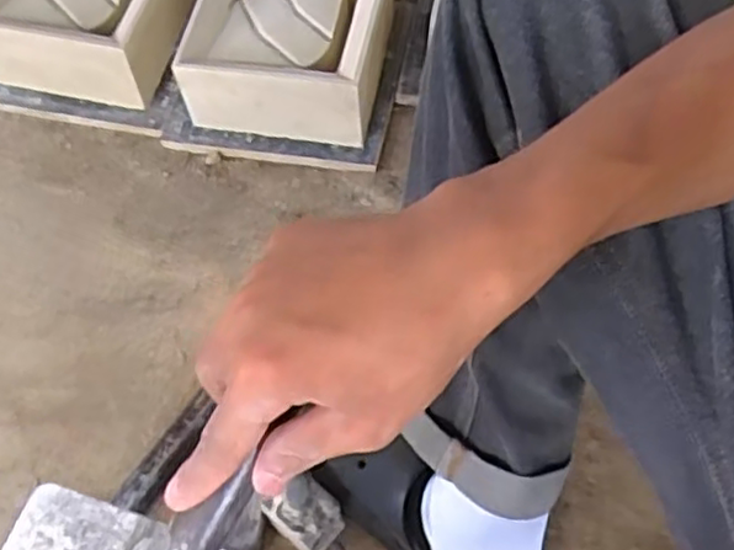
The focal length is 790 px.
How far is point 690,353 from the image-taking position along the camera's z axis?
1.260 ft

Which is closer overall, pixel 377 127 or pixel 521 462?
pixel 521 462

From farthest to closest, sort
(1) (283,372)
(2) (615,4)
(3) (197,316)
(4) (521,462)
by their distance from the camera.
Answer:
(3) (197,316)
(4) (521,462)
(2) (615,4)
(1) (283,372)

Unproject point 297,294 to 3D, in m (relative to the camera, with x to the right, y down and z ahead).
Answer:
(-0.025, 0.007, 0.277)

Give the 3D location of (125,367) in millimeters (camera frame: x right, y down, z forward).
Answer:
(-236, 90, 766)

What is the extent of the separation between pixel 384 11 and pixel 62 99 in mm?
389

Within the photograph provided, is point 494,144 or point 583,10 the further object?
point 494,144

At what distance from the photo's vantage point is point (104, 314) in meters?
0.802

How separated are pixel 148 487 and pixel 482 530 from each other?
30.1 centimetres

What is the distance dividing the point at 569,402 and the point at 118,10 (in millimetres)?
661

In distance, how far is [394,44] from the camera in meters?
0.936

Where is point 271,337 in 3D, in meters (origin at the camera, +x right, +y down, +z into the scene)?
(-0.033, 0.022, 0.273)

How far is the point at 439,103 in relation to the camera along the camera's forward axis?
0.430m

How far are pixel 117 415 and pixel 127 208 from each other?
0.245m

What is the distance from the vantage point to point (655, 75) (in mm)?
314

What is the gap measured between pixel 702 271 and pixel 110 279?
2.008 feet

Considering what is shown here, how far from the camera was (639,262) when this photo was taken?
38.2cm

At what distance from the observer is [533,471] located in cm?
52.6

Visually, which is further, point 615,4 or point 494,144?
point 494,144

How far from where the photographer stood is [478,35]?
1.258ft

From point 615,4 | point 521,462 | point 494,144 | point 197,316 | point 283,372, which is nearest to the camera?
point 283,372

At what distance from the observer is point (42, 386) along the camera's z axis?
0.765 m

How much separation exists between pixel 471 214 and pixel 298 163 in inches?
24.27
